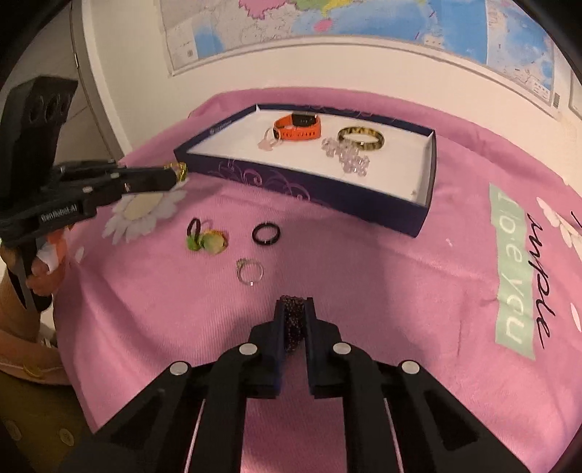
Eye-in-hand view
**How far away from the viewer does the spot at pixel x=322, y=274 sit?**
14.6 cm

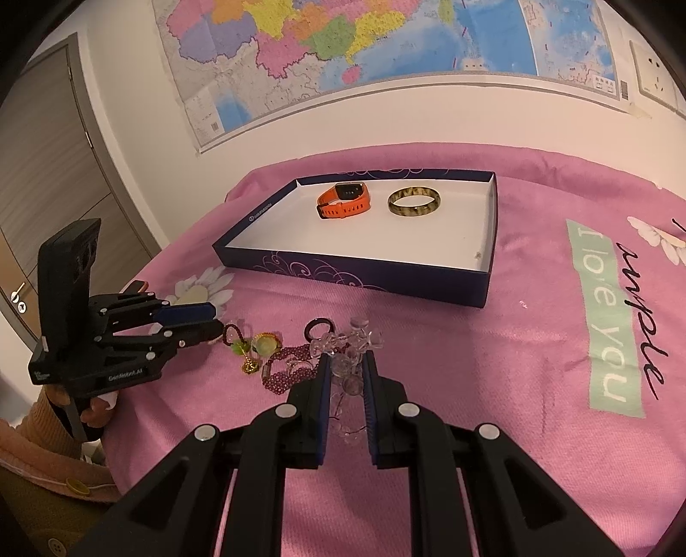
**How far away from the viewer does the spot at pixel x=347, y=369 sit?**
13.7 cm

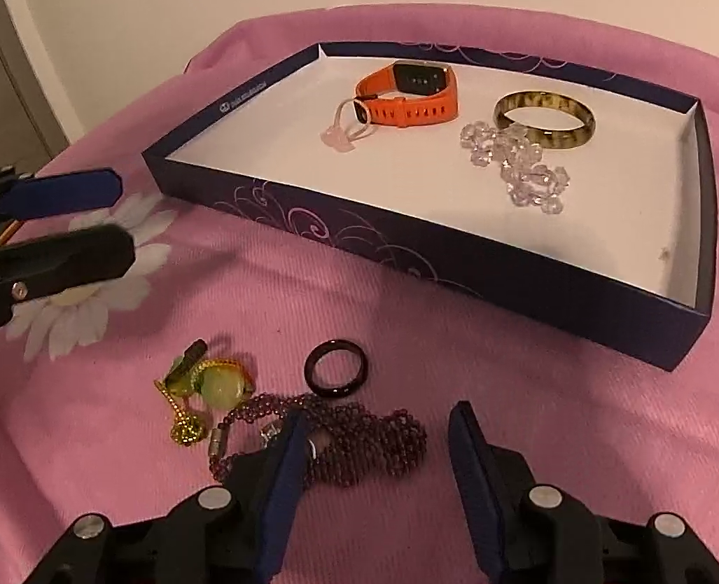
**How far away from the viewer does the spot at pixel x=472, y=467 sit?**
8.9 cm

